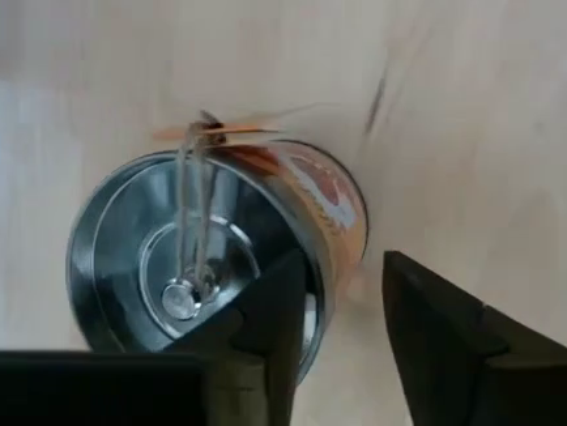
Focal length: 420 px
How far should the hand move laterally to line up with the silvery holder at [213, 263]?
Left: 3.4 cm.
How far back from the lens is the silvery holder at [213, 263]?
11.1 cm.
